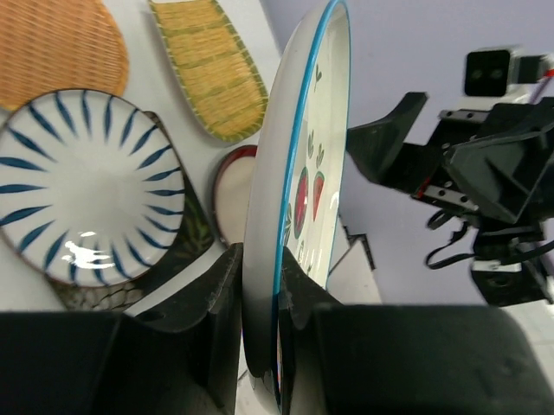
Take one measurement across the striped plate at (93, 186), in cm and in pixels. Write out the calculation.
True size ≈ 19.6 cm
Edge pixels: (92, 91), (92, 286)
Apparent size = 286 − 91 = 195 px
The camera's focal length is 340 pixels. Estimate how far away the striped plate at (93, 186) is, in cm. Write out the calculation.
Distance from the camera = focal length × true size ÷ apparent size = 340 × 19.6 ÷ 195 = 34.2 cm
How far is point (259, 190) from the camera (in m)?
0.099
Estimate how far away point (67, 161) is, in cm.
32.2
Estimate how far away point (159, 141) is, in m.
0.405
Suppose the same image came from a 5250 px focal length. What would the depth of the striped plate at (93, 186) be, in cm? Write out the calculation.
Distance from the camera = focal length × true size ÷ apparent size = 5250 × 19.6 ÷ 195 = 527.7 cm
